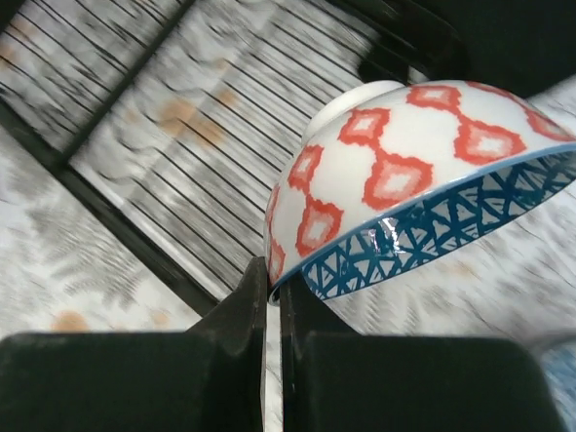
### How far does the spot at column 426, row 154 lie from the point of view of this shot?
Depth: 3.6 inches.

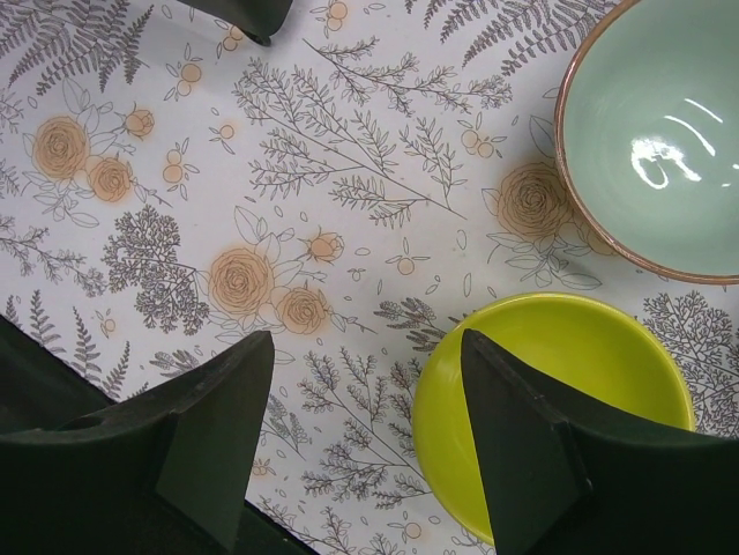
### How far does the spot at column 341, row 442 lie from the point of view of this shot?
Depth: 10.2 inches.

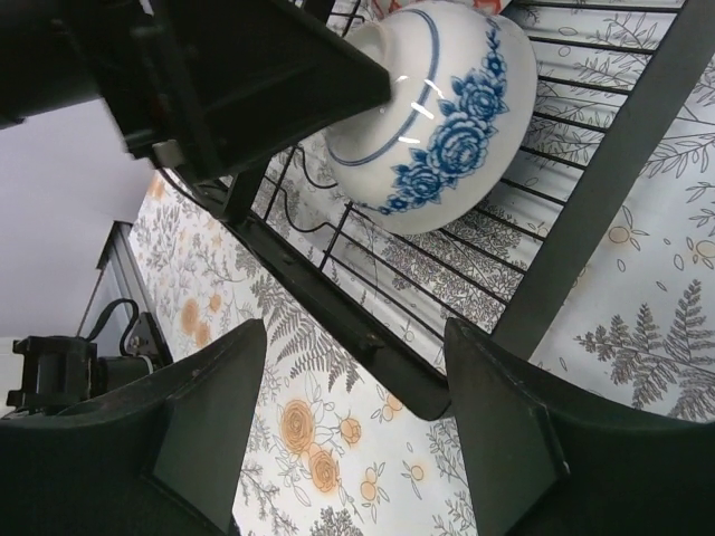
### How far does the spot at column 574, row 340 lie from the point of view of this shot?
Depth: 8.2 inches.

